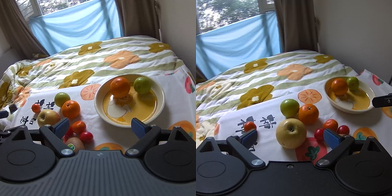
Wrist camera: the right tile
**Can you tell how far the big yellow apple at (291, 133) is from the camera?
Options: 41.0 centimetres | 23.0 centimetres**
23.0 centimetres

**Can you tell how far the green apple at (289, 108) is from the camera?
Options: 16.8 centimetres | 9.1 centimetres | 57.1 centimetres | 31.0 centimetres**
31.0 centimetres

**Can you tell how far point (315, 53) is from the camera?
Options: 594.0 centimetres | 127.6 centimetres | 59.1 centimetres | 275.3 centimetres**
127.6 centimetres

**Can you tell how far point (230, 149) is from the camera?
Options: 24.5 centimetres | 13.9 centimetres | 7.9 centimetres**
7.9 centimetres

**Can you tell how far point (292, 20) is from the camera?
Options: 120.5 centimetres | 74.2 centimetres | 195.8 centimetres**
120.5 centimetres

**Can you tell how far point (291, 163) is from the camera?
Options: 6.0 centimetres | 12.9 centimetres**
6.0 centimetres

